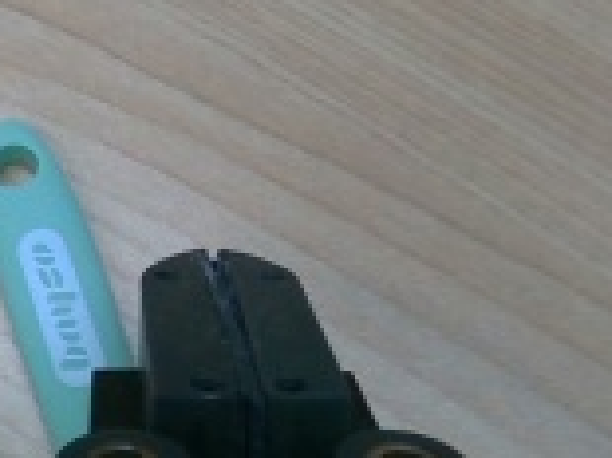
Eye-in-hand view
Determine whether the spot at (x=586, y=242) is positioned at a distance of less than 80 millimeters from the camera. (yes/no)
no
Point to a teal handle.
(x=49, y=282)
